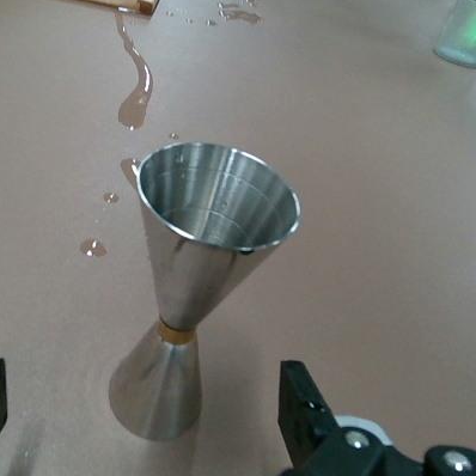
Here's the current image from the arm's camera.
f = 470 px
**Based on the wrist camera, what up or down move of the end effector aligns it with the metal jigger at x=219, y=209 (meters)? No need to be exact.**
up by 0.06

